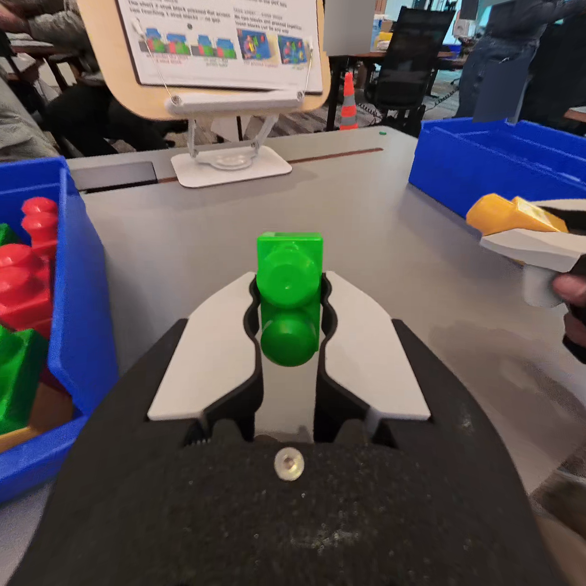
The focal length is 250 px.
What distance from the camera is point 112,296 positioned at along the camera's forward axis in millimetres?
271

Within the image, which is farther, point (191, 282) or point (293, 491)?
point (191, 282)

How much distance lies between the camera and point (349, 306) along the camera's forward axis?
0.099 metres

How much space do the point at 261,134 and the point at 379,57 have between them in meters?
2.655

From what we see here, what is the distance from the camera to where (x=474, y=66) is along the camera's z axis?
139.1 cm

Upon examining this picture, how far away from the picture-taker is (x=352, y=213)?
410mm

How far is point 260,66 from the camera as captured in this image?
0.377 meters

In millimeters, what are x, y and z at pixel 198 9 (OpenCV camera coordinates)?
(-127, -382, 331)

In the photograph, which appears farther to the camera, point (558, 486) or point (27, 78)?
point (27, 78)

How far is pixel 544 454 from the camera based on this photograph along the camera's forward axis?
185 mm

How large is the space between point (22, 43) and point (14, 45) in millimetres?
79

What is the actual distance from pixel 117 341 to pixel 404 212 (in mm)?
442

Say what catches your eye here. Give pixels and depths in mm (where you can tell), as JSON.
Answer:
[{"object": "printed sheet", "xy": [222, 41], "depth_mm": 350}, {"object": "orange block", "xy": [504, 215], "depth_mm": 185}, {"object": "blue bin", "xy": [79, 285]}, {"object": "bare grey counter", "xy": [196, 241], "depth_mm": 343}, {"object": "orange traffic cone", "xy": [349, 104], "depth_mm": 1700}, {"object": "green block", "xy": [287, 298], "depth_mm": 103}]

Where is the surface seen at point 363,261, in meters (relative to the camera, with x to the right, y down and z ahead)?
(0.094, -0.043, 0.329)

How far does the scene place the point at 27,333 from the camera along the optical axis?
0.168 metres

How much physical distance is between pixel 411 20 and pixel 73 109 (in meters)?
2.482

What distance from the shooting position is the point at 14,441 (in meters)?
0.149

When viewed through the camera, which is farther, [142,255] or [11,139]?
[11,139]
